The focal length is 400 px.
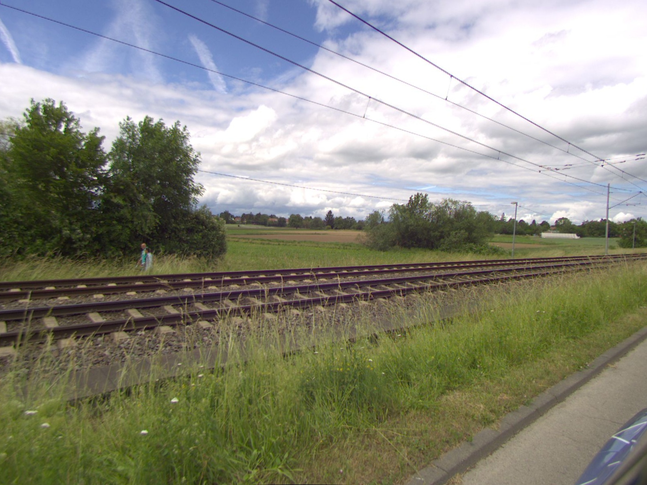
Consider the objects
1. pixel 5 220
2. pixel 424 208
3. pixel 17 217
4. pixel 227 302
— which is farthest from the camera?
pixel 424 208

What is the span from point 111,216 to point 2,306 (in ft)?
40.6

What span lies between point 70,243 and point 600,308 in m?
18.8

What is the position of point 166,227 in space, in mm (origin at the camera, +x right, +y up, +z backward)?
(-8108, 730, -20281)

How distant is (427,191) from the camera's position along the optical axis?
69690 millimetres

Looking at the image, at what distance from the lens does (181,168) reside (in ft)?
63.7

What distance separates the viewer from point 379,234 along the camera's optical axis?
69.3 metres

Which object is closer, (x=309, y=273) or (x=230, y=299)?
(x=230, y=299)

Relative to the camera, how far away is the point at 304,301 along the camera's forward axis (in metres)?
8.19

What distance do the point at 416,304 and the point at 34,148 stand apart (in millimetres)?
16677

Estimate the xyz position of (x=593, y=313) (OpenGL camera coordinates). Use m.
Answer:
(4.71, -1.19, -7.29)

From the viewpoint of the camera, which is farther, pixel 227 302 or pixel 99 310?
pixel 227 302

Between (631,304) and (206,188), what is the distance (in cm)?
1807

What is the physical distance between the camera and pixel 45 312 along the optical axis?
6.35 metres

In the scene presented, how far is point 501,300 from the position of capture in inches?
300

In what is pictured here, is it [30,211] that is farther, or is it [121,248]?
[121,248]

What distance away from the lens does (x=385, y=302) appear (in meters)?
9.20

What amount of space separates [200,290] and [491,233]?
6467 centimetres

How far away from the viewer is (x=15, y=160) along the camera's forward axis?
1605 cm

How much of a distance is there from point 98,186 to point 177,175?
372cm

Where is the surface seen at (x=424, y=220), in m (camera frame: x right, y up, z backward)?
(16.33, 3.42, -66.19)

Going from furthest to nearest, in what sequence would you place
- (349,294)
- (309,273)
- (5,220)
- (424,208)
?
(424,208) > (5,220) > (309,273) > (349,294)

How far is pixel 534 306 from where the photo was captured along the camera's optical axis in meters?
7.72
